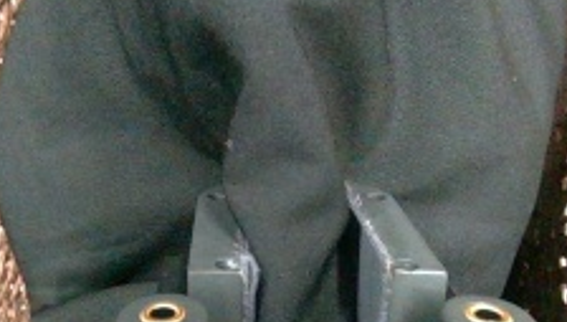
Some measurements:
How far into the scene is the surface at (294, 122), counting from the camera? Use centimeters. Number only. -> 8.8
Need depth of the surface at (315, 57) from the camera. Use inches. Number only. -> 3.7
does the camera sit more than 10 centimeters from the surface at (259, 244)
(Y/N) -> N
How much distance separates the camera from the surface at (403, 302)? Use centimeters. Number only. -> 7.5
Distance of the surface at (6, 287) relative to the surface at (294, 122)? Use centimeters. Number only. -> 24.0
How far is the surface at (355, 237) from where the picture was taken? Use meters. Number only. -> 0.094
